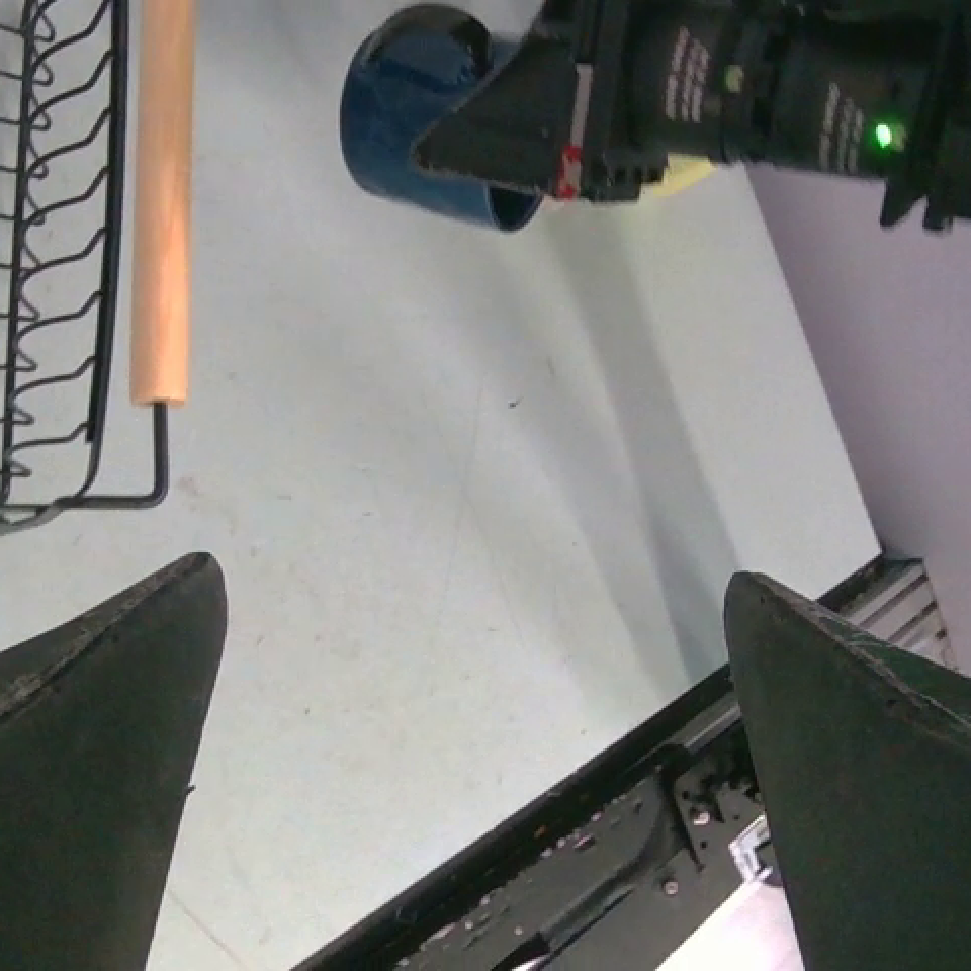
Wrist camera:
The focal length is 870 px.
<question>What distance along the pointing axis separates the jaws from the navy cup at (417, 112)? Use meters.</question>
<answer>0.302 meters.</answer>
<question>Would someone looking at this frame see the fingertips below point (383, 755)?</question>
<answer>No.</answer>
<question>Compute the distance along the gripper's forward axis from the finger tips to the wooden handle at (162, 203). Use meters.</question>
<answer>0.184 meters.</answer>
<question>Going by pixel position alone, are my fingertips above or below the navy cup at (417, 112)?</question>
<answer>Below.</answer>
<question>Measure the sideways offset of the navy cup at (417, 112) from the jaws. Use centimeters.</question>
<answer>Left: 2.6 centimeters.</answer>
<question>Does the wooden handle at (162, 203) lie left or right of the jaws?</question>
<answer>Left.</answer>
